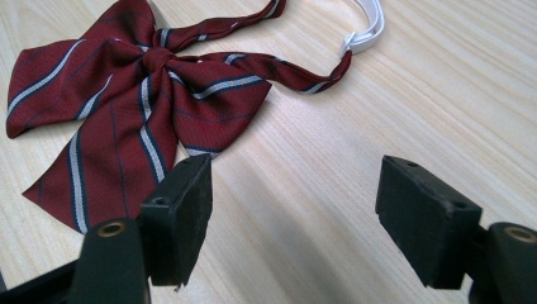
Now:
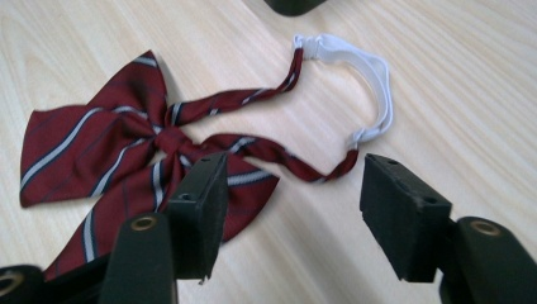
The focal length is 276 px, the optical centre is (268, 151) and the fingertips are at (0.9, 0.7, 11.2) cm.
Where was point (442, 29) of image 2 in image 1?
out of view
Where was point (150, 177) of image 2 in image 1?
[138, 95]
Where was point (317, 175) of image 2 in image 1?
[312, 80]
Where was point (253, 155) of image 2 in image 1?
[244, 70]
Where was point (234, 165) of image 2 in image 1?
[224, 72]
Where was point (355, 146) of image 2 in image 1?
[347, 48]
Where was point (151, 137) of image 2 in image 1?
[139, 57]
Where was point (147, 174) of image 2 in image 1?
[135, 91]
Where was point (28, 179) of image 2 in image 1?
[14, 105]
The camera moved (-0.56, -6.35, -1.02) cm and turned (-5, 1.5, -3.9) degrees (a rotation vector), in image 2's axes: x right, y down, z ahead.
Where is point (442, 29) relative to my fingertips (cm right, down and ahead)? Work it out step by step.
Same point in image 1: out of view, so can't triangulate
Depth by eye ≈ 19.7 cm
Right of the camera ≈ 12.6 cm
Down from the camera ≈ -8.8 cm
From the fingertips = (right, down, depth) − fingertips = (12.6, -8.8, 19.7) − (0.9, 0.7, 11.2) = (11.7, -9.5, 8.5) cm
Would the fingertips close on that exact spot? no
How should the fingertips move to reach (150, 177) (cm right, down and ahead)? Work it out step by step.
Same point in image 1: (138, 95)
Lens distortion: small
Without the rotation = (138, 95) rotated by (5, -1.5, 3.9) degrees = (131, 59)
Disparity in y = 59 − 177 = -118 px
Pixels from centre = 59 − 151 = -92 px
Depth = (focal length × move down − pixels from centre × move ahead) / disparity = (276 × (-6.35) − (-92) × (-1.02)) / (-118) = (-1752.6 − 93.84) / (-118) = -1846.44 / (-118) = 15.6 cm
Right of the camera = (x − centre x) × depth / focal length = (150 − 268) × 15.6 / 276 = -6.7 cm
Down from the camera = (y − centre y) × depth / focal length = (177 − 151) × 15.6 / 276 = 1.5 cm
From the fingertips = (right, down, depth) − fingertips = (-6.7, 1.5, 15.6) − (0.9, 0.7, 11.2) = (-7.6, 0.8, 4.4) cm
Would the fingertips close on that exact spot? no
